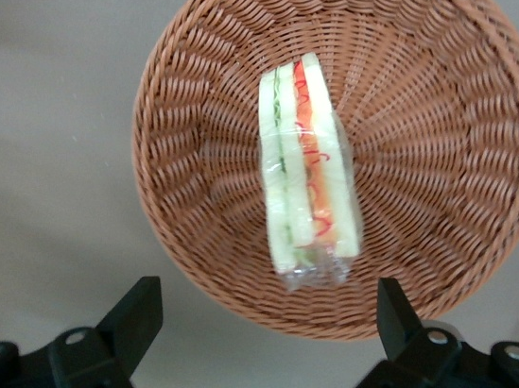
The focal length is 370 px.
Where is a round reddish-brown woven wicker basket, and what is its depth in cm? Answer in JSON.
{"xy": [438, 76], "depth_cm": 27.9}
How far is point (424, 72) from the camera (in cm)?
27.9
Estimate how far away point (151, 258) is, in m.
0.357
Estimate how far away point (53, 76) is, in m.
0.320
